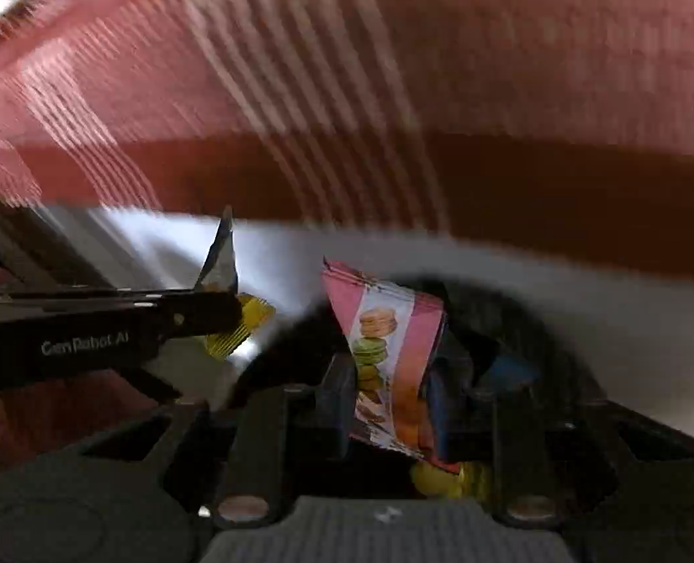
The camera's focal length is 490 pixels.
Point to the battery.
not in the image
Compute the depth of pixel x=196, y=20 in camera coordinates. In m, please. No need to be exact. Digits only.
0.17
Distance of pixel x=483, y=145 from the lens? In m, please. No need to be exact. Digits only.
0.16
